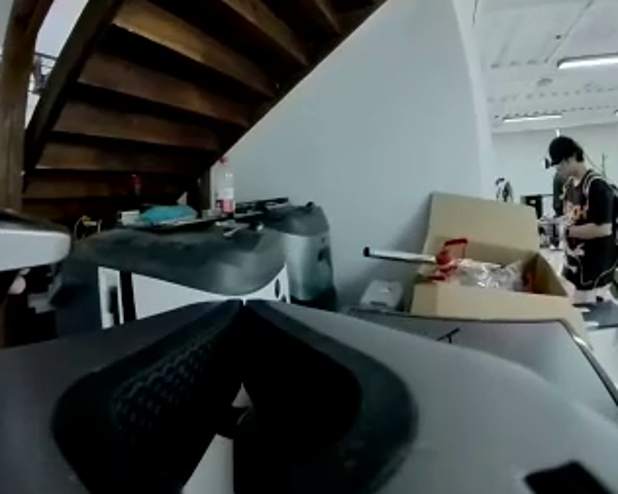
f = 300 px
- From the camera, how far is the point at (124, 238)? Measure in cm.
- Roughly 70.4 centimeters from the viewpoint.
- From the camera, how far is the point at (138, 118)? Measure in cm.
- Roughly 122.1 centimeters from the viewpoint.
- From the camera, how far is the point at (452, 75)? Measure in cm.
- Roughly 141.5 centimeters from the viewpoint.
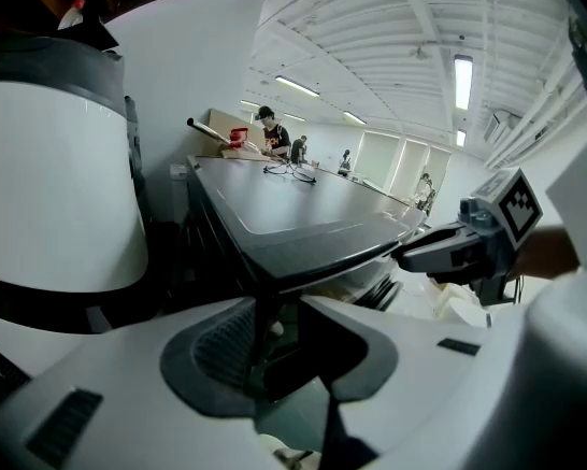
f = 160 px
- From the camera, how far is the point at (316, 245)? Measure in cm.
- Roughly 13.6 centimeters from the viewpoint.
- From the camera, how far is the point at (155, 140)? Measure in cm.
- Roughly 84.0 centimeters from the viewpoint.
- From the camera, how far is the point at (280, 182)? Measure in cm.
- Roughly 31.5 centimeters from the viewpoint.
